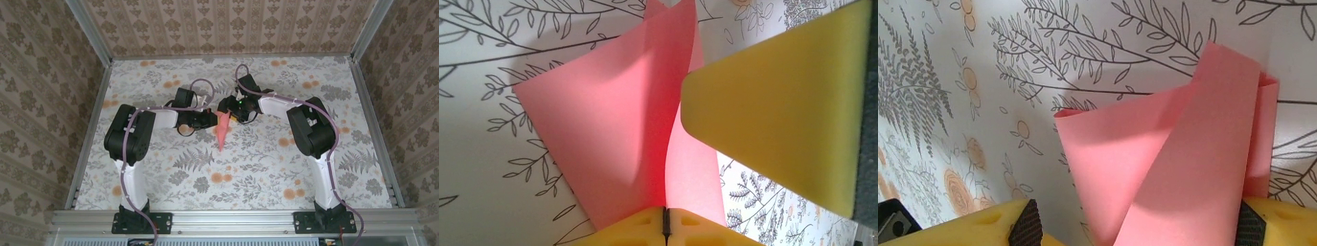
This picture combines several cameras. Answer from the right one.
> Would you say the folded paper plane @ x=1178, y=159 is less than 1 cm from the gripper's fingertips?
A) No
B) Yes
A
